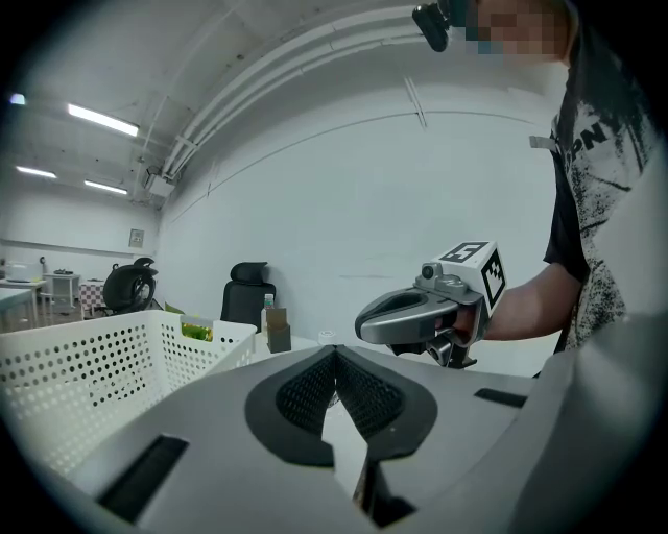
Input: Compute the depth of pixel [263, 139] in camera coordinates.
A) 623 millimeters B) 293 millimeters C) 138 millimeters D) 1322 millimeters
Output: D)
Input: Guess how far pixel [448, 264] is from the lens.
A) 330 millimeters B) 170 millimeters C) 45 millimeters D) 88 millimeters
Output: B)
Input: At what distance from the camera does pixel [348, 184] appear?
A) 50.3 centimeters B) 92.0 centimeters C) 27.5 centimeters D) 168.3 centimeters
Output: B)
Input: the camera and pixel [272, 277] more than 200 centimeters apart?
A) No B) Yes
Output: A)
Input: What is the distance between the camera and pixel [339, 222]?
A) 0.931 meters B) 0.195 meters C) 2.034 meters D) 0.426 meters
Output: A)
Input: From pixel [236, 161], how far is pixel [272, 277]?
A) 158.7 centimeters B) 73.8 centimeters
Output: A)
